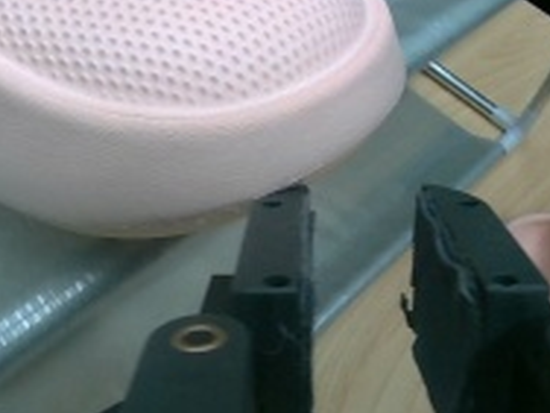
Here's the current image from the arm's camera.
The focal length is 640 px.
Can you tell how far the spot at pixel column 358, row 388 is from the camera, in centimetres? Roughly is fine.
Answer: 31 centimetres.
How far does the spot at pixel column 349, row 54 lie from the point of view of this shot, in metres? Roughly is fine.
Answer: 0.13 metres.
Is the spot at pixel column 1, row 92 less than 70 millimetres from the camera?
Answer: No.
